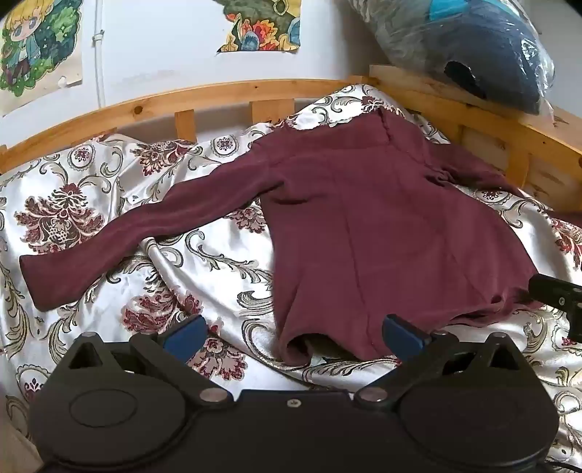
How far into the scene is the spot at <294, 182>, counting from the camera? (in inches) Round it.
That's 17 in.
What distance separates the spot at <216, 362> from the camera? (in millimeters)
It's roughly 225 mm from the lens.
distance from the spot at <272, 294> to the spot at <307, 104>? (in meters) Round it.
That's roughly 0.58 m.
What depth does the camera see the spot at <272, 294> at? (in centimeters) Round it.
About 29 cm.
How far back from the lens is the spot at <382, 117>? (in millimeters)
531 mm or so.
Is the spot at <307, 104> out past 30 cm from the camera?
Yes
